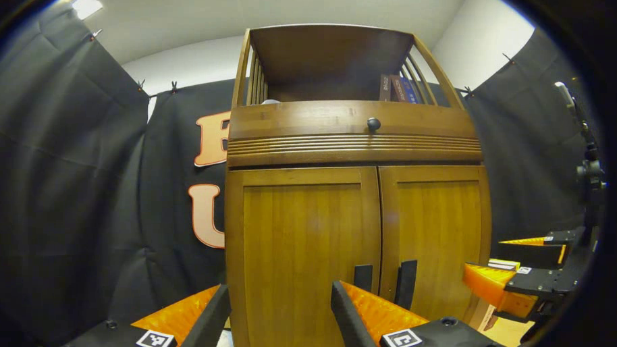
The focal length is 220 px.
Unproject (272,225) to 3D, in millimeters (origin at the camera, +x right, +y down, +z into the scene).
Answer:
(-62, 102, 360)

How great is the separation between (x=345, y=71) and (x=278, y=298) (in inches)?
35.96

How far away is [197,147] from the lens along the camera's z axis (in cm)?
91.2

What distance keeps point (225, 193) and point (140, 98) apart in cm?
106.2

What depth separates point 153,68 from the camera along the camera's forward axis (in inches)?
67.62

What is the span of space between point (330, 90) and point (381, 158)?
607 millimetres

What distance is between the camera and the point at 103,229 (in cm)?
53.3

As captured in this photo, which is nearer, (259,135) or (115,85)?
(259,135)

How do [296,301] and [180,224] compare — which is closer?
[296,301]

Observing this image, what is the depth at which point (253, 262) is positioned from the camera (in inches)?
13.42

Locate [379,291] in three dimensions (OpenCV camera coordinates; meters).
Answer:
(0.141, 0.241, 0.329)

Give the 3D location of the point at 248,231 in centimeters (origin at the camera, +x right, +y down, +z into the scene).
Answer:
(-10.3, 11.5, 35.5)

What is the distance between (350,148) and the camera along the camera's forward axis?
399mm

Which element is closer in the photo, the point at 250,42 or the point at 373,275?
the point at 373,275

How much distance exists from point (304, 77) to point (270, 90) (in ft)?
0.528

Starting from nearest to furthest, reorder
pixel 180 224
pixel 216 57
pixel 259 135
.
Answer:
pixel 259 135, pixel 180 224, pixel 216 57

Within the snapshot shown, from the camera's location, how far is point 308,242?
14.00 inches

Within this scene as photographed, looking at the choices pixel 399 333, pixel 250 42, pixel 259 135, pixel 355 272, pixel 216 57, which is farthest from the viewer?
pixel 216 57

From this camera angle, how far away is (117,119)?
0.681 meters

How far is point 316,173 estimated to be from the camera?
38.5 centimetres

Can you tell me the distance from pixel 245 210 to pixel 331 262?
187 mm

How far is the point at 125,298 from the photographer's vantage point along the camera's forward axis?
50.3 centimetres

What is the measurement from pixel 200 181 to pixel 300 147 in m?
0.661
